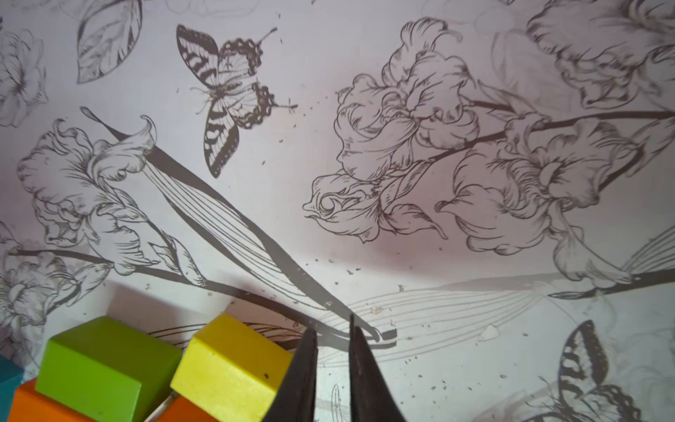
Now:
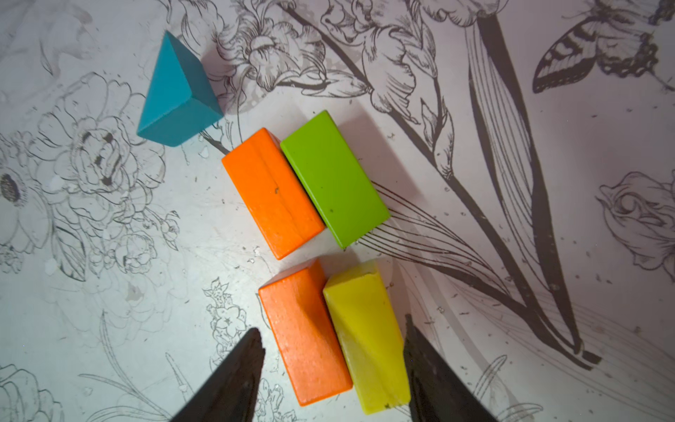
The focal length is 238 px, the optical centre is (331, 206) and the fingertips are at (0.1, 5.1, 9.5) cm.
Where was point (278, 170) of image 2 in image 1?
[47, 413]
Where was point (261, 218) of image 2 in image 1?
out of view
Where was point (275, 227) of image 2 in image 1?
out of view
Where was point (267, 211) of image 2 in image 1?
out of view
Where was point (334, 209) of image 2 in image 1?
[102, 409]
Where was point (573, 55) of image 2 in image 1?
[221, 132]
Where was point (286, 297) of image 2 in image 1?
out of view
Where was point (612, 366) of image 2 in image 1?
[407, 328]
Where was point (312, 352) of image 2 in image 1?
out of view
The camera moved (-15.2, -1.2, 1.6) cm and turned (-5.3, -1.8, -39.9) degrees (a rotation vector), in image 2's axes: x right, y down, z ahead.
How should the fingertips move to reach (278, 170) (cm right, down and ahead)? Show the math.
Match in image 1: (47, 413)
Lens distortion: small
Without the rotation = (47, 413) rotated by (5.3, 1.8, 39.9) degrees = (19, 167)
Parallax in x = 19 - 278 = -259 px
Pixels from centre = 19 - 331 = -312 px
Depth = (focal length * move right - pixels from centre * move ahead) / parallax = (238 * (-15.2) - (-312) * 1.6) / (-259) = (-3617.6 - (-499.2)) / (-259) = -3118.4 / (-259) = 12.0 cm
Right of the camera = (x - centre x) * depth / focal length = (278 - 331) * 12.0 / 238 = -2.7 cm
Down from the camera = (y - centre y) * depth / focal length = (170 - 206) * 12.0 / 238 = -1.8 cm
From the fingertips = (right, down, depth) - fingertips = (-2.7, -1.8, 12.0) - (0.1, 5.1, 9.5) = (-2.8, -6.9, 2.5) cm
Between the fingers? no
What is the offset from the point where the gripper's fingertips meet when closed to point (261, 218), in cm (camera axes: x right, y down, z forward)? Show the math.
Match in image 1: out of view, so can't triangulate
Estimated depth ~ 12.6 cm
Right of the camera = (x - centre x) * depth / focal length = (261 - 331) * 12.6 / 238 = -3.7 cm
Down from the camera = (y - centre y) * depth / focal length = (218 - 206) * 12.6 / 238 = 0.6 cm
From the fingertips = (right, down, depth) - fingertips = (-3.7, 0.6, 12.6) - (0.1, 5.1, 9.5) = (-3.8, -4.5, 3.1) cm
Between the fingers? no
